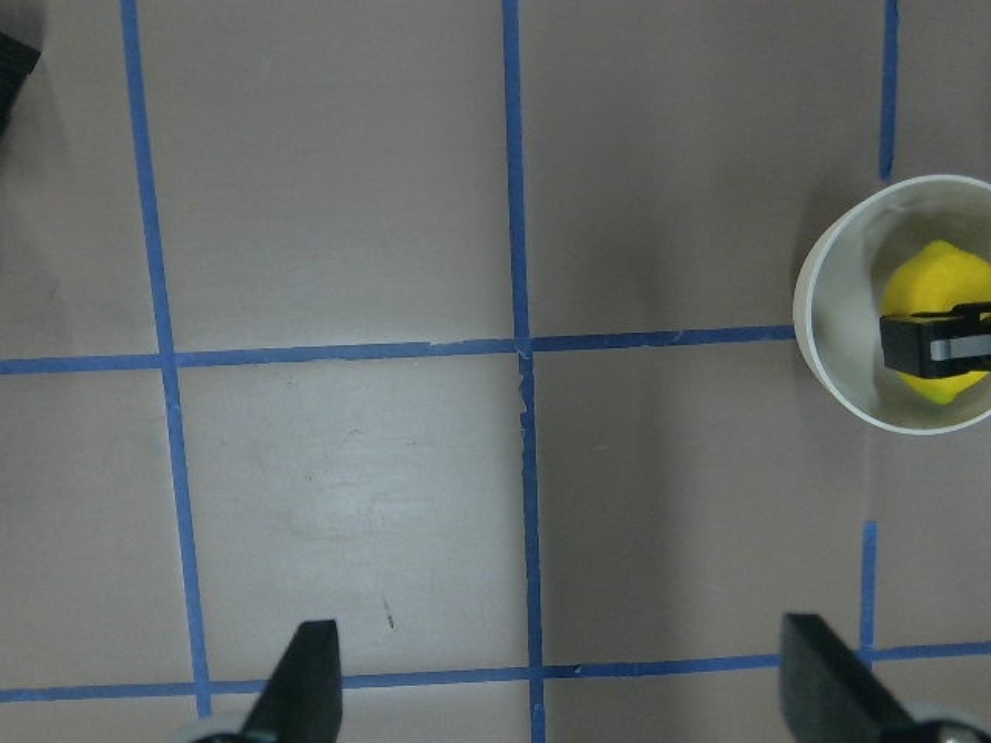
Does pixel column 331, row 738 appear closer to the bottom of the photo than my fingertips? Yes.
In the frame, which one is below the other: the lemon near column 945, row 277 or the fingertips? In the frame, the fingertips are below the lemon near column 945, row 277.
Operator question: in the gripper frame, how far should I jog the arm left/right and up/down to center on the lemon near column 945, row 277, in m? Shift 0.245 m to the right and 0.084 m up.
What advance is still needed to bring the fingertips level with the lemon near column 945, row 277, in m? It's 0.271 m.
